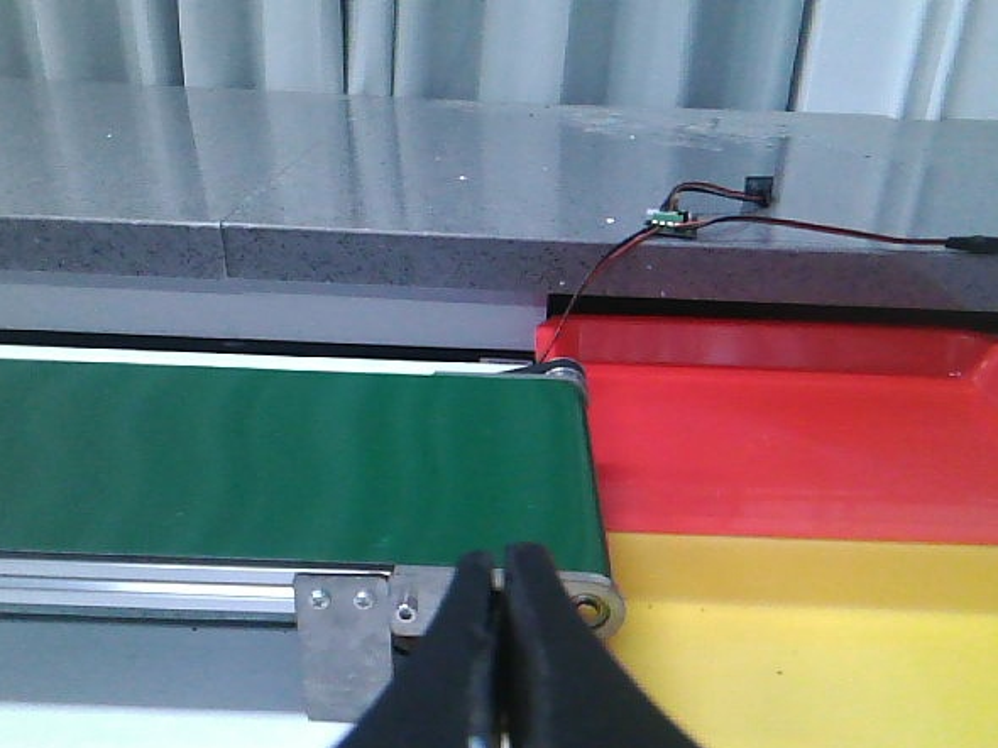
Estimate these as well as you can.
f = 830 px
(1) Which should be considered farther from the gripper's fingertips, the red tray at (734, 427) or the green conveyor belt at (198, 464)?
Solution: The red tray.
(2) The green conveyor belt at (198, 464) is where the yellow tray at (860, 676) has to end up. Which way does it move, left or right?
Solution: Left.
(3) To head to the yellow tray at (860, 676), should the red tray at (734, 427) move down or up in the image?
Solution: Down.
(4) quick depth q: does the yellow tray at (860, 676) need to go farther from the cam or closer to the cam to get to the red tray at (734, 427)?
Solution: Farther.
